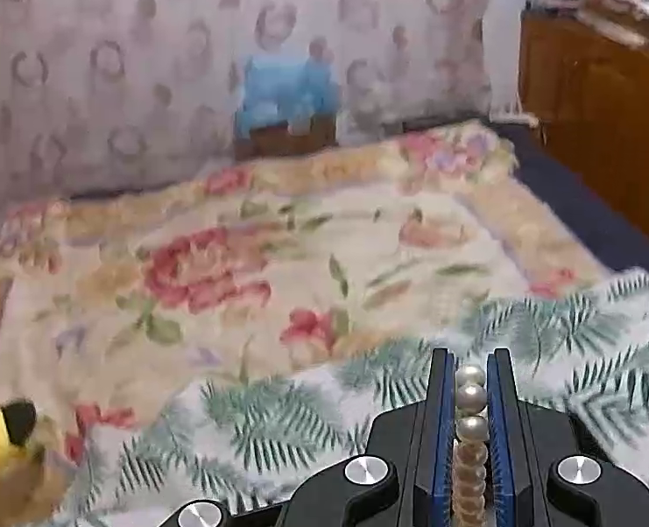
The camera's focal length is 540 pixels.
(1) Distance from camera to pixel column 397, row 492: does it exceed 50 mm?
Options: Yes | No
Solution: Yes
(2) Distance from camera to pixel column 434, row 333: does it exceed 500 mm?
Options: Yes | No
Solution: Yes
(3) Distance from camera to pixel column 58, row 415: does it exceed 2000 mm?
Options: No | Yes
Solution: No
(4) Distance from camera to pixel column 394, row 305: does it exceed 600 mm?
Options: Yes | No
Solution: Yes
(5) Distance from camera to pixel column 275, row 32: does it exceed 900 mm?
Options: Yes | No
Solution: Yes
